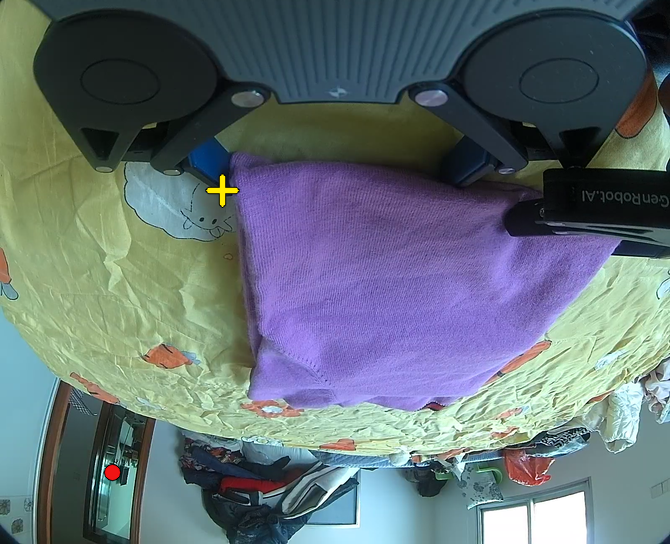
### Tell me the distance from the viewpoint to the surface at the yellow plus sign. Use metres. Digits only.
0.12

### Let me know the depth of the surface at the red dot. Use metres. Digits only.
2.68

